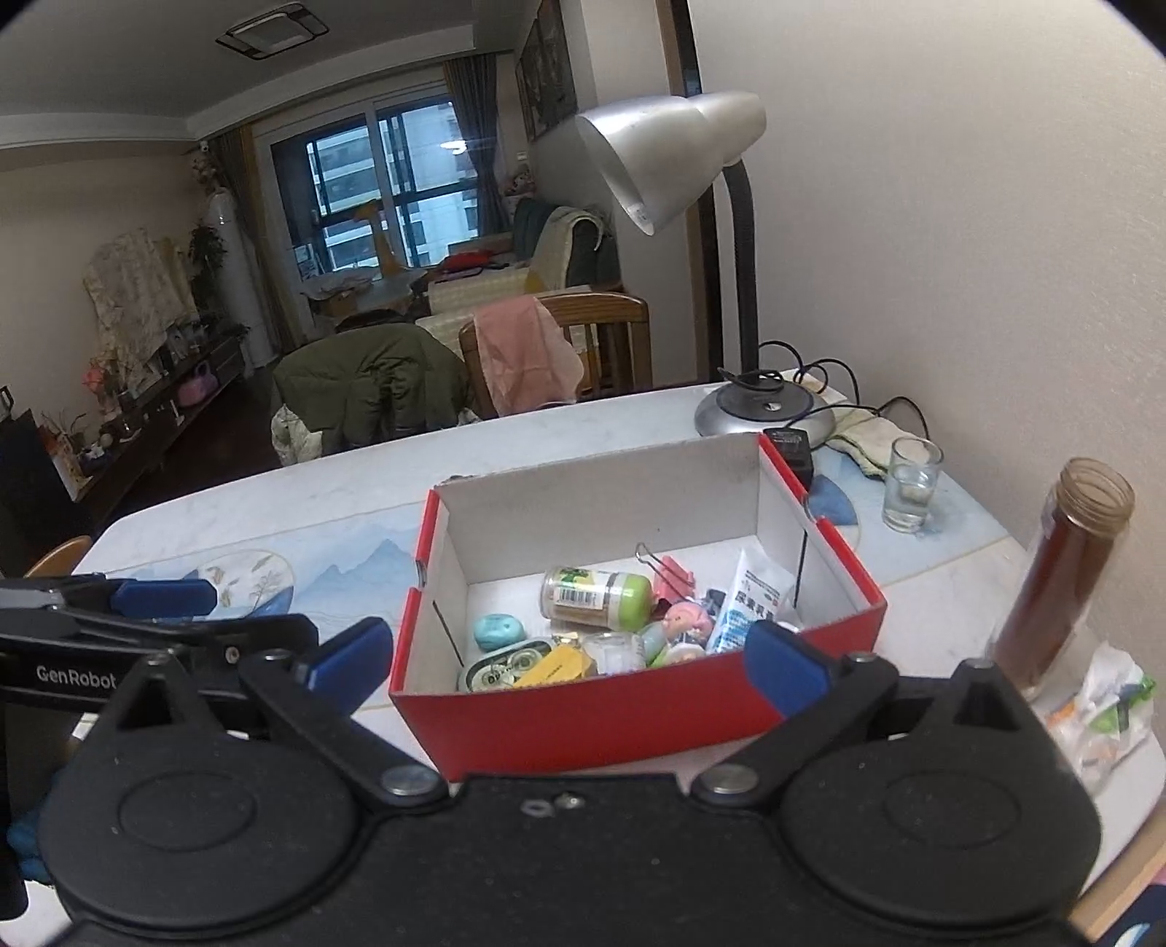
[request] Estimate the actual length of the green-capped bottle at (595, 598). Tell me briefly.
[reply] Roughly 86 millimetres.
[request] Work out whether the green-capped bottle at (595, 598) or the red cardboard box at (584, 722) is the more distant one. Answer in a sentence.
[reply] I think the green-capped bottle.
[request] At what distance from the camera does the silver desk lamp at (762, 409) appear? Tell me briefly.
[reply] Estimated at 623 millimetres.
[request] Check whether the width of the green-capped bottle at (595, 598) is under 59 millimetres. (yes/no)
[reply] yes
